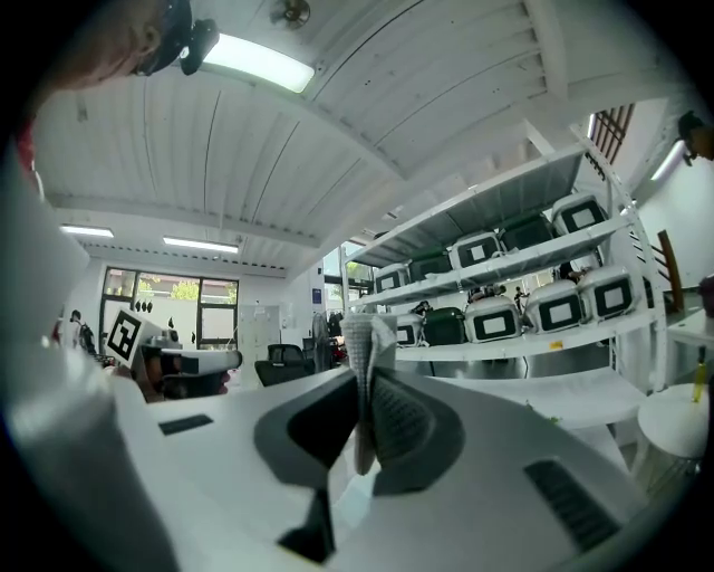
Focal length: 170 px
[INFO] pixel (499, 248) depth (from camera): 0.81 metres.
[INFO] sensor-to-pixel (311, 296) distance: 4.62 metres.
[INFO] pixel (500, 311) observed depth: 0.81 metres.
[INFO] farther one between pixel (309, 194) and pixel (392, 407): Pixel (309, 194).
[INFO] sensor-to-pixel (426, 154) distance: 1.57 metres.
[INFO] depth of pixel (359, 179): 1.91 metres.
